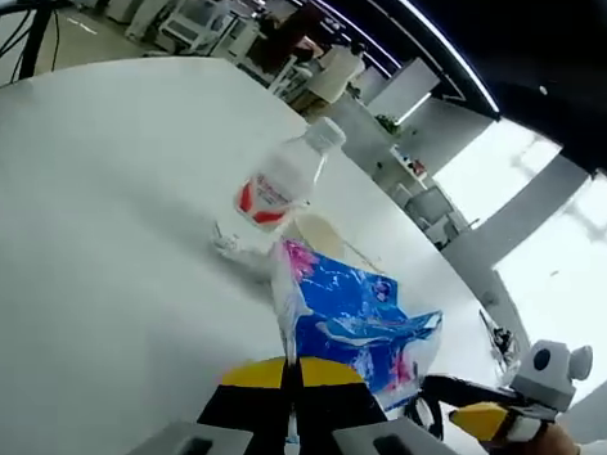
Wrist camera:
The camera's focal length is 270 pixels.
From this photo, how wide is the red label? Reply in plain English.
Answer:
It's about 0.05 meters across.
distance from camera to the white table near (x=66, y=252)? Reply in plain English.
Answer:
Roughly 0.17 meters from the viewpoint.
